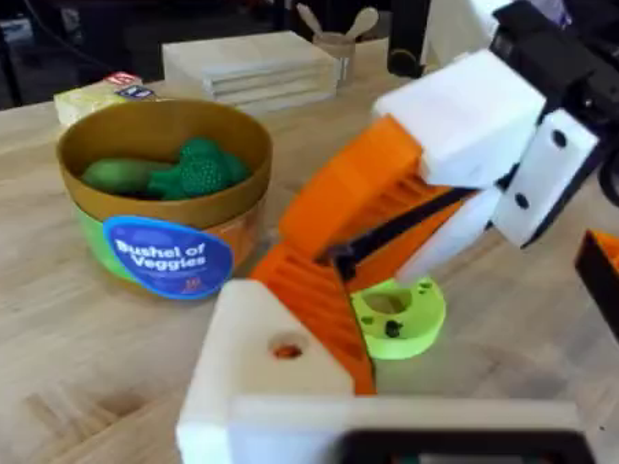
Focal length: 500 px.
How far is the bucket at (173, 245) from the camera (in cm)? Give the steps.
True size ~ 11.4 cm
Opposite edges: (73, 199), (262, 199)
Apparent size = 262 - 73 = 189 px
Depth = focal length * true size / apparent size = 500 * 11.4 / 189 = 30.2 cm
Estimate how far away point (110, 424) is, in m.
0.283
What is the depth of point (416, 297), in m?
0.369
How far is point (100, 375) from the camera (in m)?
0.306
